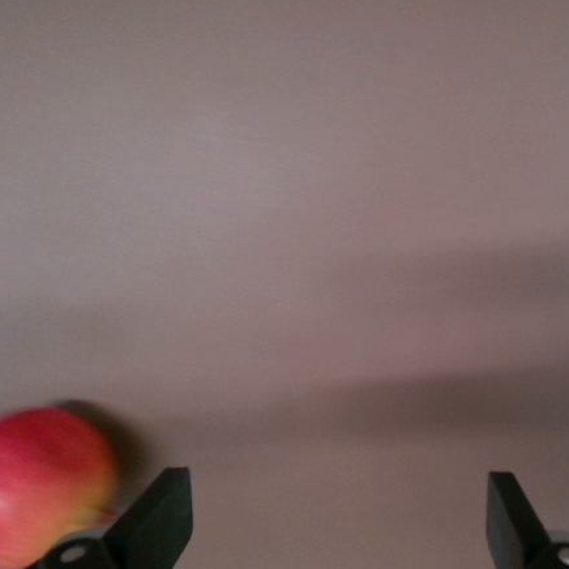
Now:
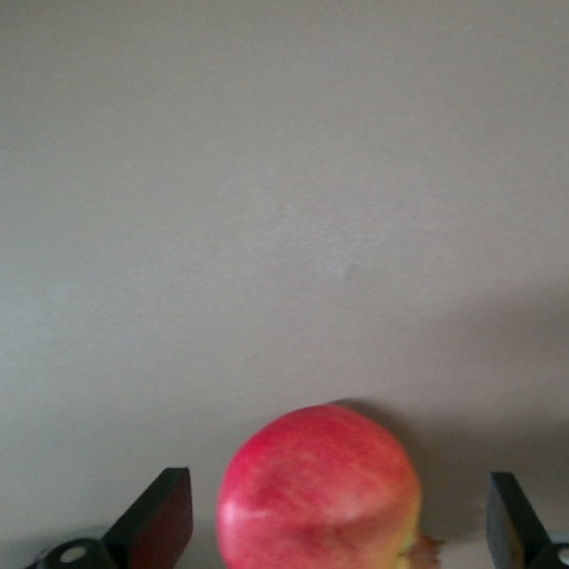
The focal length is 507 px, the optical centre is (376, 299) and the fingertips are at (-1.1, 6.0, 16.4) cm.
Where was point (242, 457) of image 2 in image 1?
out of view
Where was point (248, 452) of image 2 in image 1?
out of view
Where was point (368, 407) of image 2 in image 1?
[89, 407]
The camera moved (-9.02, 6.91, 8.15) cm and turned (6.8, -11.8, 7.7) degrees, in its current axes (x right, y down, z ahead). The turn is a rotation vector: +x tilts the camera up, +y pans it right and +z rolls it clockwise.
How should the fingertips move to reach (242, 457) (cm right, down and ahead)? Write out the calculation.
Match in image 1: out of view, so can't triangulate
Depth by eye ≈ 18.6 cm
Right of the camera = (x - centre x) × depth / focal length = (242 - 376) × 18.6 / 507 = -4.9 cm
Down from the camera = (y - centre y) × depth / focal length = (457 - 299) × 18.6 / 507 = 5.8 cm
From the fingertips = (right, down, depth) - fingertips = (-4.9, 5.8, 18.6) - (-1.1, 6.0, 16.4) = (-3.8, -0.2, 2.2) cm
Between the fingers? no
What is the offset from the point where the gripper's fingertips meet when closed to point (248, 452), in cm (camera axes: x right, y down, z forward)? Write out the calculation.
Match in image 1: out of view, so can't triangulate
Depth by eye ≈ 18.6 cm
Right of the camera = (x - centre x) × depth / focal length = (248 - 376) × 18.6 / 507 = -4.7 cm
Down from the camera = (y - centre y) × depth / focal length = (452 - 299) × 18.6 / 507 = 5.6 cm
From the fingertips = (right, down, depth) - fingertips = (-4.7, 5.6, 18.6) - (-1.1, 6.0, 16.4) = (-3.6, -0.4, 2.2) cm
Between the fingers? no
